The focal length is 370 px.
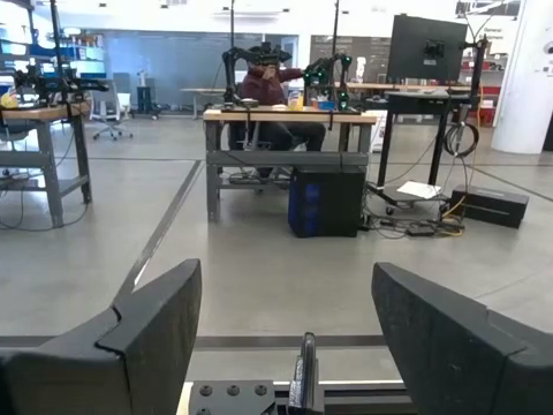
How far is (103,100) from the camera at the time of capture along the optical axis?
385.6 cm

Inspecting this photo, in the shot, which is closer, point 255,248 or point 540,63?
point 255,248

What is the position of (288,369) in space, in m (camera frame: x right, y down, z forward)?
(0.033, 0.461, 1.058)

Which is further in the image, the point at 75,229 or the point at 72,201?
the point at 72,201

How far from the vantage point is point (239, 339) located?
1175 millimetres

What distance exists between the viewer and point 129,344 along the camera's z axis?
5.9 cm

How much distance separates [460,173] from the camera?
273.5 centimetres

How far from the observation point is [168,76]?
13.246 feet

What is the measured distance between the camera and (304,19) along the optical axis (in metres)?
3.716

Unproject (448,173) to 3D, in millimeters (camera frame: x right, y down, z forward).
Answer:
(1218, -241, 2717)

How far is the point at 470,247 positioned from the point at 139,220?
164.4 cm

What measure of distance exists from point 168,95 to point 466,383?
440.6 cm

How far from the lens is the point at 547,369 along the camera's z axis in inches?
2.14

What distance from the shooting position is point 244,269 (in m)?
1.567

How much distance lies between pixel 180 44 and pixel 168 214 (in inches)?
103.80

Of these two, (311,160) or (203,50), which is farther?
(203,50)

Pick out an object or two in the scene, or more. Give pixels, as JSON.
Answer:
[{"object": "person", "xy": [269, 85]}]

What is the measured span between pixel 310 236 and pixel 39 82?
4.896 feet
